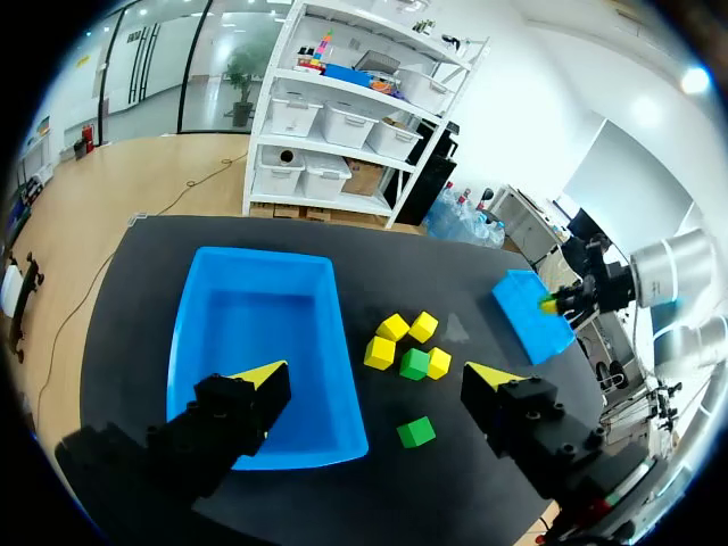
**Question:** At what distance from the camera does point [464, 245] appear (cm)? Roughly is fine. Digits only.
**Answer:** 65

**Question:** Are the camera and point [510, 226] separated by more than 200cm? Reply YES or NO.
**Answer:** YES.

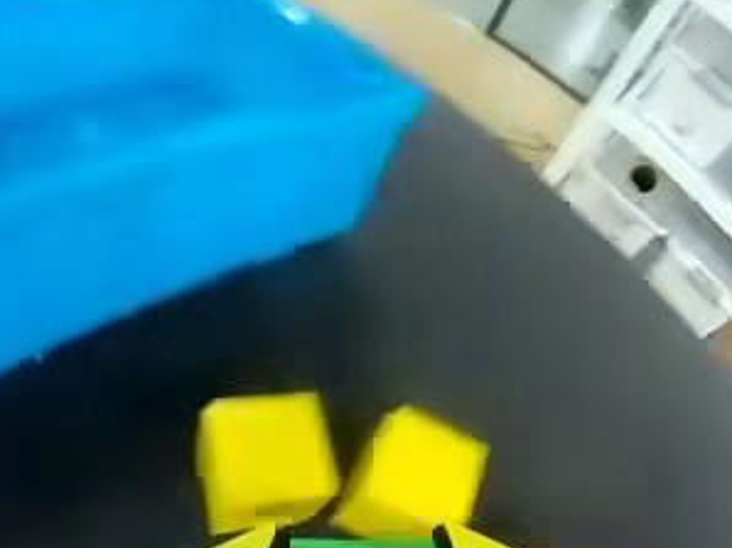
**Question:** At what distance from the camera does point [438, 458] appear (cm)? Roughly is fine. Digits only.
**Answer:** 14

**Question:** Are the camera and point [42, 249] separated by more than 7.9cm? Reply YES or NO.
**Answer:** YES.

